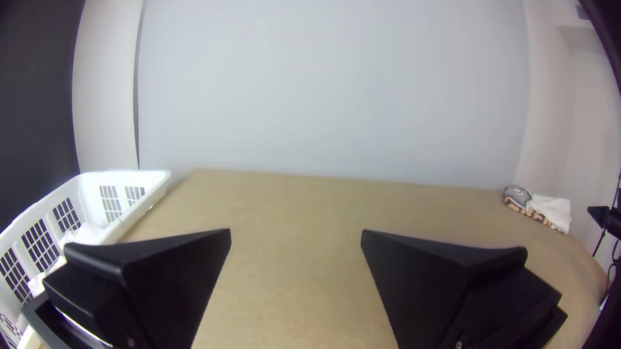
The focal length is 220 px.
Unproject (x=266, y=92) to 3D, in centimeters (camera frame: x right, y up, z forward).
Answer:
(-9.2, 28.5, 69.5)

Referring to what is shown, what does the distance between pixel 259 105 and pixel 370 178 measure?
47.2cm

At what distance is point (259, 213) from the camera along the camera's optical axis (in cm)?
37.4

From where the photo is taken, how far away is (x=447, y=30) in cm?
54.9

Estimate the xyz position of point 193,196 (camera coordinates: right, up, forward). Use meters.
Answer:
(-0.199, -0.034, 0.408)

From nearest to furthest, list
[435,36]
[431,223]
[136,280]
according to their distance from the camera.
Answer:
[136,280]
[431,223]
[435,36]

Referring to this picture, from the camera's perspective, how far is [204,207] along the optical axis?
373 mm

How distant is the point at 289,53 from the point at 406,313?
0.74m

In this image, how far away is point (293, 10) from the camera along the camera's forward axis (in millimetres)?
585

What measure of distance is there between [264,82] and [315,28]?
25.0 cm

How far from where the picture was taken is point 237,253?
0.28 meters

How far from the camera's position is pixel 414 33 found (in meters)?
0.58

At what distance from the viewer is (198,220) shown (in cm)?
33.7

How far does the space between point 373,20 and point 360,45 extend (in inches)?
4.45

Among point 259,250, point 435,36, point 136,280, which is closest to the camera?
point 136,280

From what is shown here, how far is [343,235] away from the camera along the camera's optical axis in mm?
331

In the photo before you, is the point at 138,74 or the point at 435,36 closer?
the point at 435,36

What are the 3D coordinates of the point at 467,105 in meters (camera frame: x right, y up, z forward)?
(0.681, 0.289, 0.651)

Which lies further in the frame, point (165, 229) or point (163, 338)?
point (165, 229)

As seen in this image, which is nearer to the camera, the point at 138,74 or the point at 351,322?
the point at 351,322

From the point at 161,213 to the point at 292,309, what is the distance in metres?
0.28

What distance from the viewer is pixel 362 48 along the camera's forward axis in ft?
2.03

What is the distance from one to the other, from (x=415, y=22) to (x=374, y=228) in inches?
28.85
